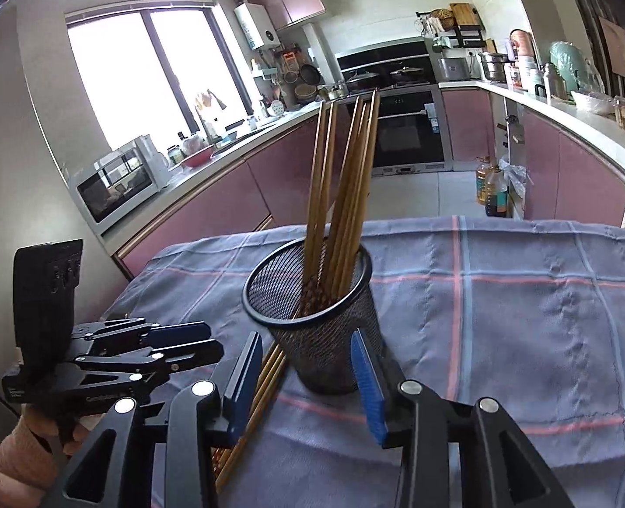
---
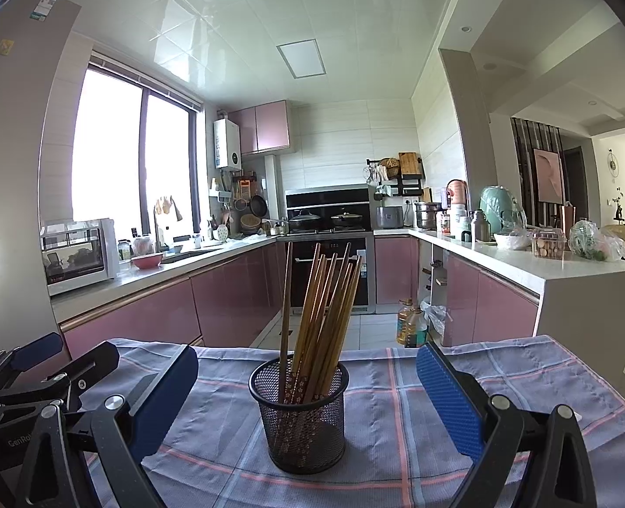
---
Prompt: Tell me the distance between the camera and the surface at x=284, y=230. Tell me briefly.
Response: About 111 inches.

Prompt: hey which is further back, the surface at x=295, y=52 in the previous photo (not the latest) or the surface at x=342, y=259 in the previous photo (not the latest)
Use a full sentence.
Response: The surface at x=295, y=52 in the previous photo (not the latest) is the farther one.

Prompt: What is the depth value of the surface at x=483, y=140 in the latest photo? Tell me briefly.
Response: The depth is 58 inches.

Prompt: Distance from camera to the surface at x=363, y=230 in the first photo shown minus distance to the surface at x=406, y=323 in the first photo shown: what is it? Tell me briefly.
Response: 5 inches more distance.

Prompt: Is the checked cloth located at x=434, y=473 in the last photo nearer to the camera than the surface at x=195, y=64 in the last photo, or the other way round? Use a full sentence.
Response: The checked cloth located at x=434, y=473 in the last photo is closer.

